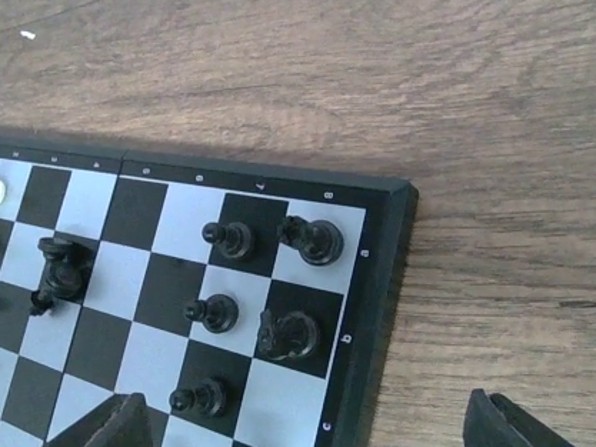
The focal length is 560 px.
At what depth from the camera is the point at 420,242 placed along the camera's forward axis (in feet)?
0.71

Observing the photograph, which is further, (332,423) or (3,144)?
(3,144)

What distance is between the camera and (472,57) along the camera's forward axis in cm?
22.3

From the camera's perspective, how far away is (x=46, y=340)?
0.27 m

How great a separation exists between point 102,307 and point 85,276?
0.02 m

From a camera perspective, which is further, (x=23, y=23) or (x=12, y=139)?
(x=23, y=23)

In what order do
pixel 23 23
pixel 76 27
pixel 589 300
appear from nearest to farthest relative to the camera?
1. pixel 589 300
2. pixel 76 27
3. pixel 23 23

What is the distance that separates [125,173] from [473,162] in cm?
16.0

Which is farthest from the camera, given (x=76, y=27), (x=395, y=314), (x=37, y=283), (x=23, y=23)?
(x=23, y=23)

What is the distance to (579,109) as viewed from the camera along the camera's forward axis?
201 millimetres

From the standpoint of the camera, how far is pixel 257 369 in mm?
215

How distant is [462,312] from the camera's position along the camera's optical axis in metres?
0.20

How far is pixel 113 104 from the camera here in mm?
306

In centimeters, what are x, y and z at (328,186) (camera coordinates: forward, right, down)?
(21.9, 1.2, -1.5)

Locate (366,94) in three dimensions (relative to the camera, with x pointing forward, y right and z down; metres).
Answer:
(0.240, 0.029, -0.055)

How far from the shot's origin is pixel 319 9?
0.26 metres

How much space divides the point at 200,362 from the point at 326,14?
6.50 inches

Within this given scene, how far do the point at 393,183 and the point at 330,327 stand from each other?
5.8cm

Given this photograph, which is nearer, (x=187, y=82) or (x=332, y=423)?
(x=332, y=423)

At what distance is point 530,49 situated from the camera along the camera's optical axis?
213 millimetres

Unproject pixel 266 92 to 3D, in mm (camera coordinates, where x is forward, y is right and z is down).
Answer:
(263, -15, -62)

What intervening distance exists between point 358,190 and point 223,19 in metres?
0.13

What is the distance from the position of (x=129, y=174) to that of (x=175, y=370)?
0.10 meters
